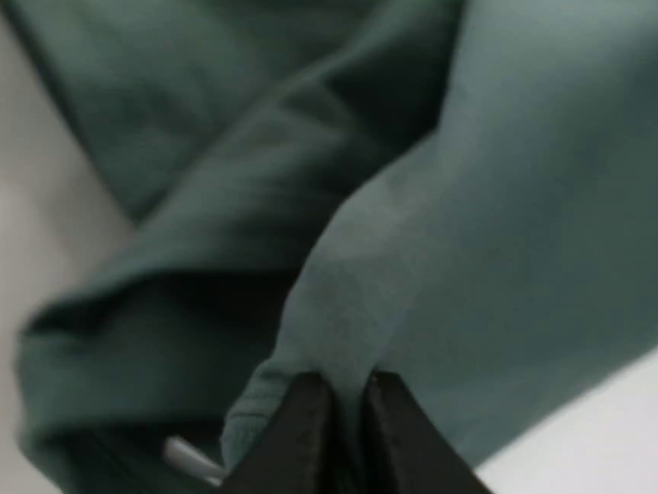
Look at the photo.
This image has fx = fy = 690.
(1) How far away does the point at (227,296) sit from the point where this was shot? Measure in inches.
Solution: 7.7 inches
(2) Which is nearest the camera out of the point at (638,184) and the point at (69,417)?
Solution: The point at (69,417)
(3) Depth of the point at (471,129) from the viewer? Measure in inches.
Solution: 7.8 inches
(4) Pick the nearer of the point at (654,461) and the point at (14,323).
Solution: The point at (14,323)
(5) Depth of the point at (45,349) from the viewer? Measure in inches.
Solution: 7.1 inches
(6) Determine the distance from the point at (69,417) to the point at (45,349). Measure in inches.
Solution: 0.8 inches
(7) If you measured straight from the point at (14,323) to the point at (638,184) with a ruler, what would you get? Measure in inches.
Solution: 7.8 inches
